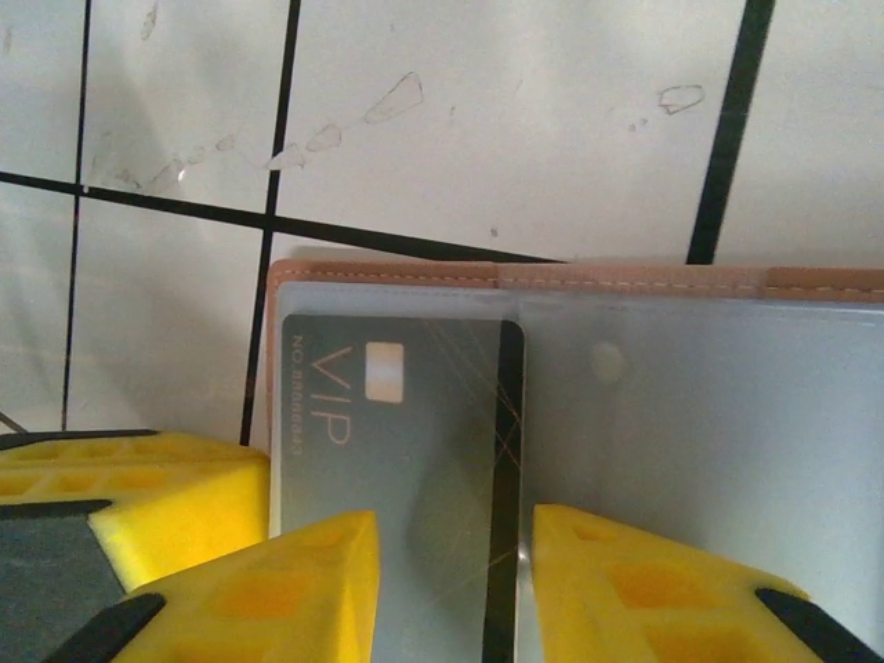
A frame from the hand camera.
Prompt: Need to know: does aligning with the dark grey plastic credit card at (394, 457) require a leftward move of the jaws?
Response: Yes.

